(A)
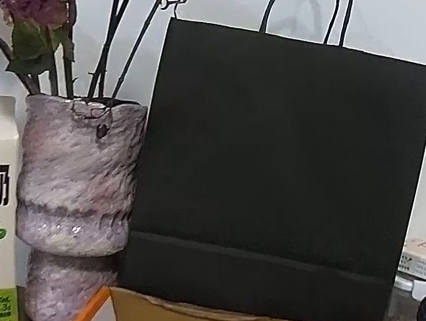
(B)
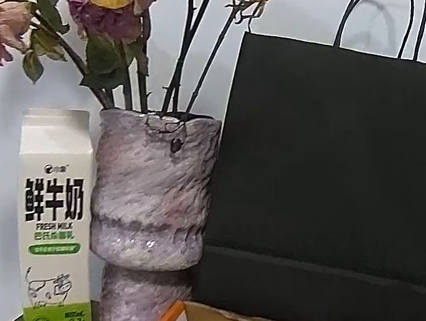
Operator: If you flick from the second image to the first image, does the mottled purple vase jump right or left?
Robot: left
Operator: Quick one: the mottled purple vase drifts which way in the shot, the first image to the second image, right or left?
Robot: right
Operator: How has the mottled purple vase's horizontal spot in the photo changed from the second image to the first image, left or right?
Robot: left
